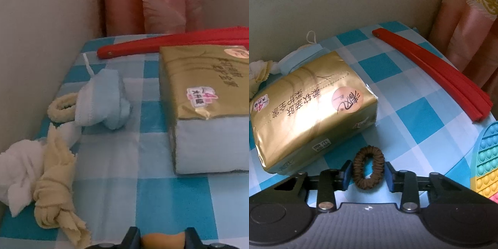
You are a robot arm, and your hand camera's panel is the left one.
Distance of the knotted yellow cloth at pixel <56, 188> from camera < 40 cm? Yes
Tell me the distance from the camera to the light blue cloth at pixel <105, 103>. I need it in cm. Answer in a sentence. The range from the camera to the light blue cloth at pixel <105, 103> is 23.5 cm.
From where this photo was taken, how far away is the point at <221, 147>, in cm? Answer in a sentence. The image puts the point at <221, 147> at a depth of 17.9 cm.
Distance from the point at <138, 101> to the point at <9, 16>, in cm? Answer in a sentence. Measured point to point, the point at <9, 16> and the point at <138, 101> are 16.6 cm apart.
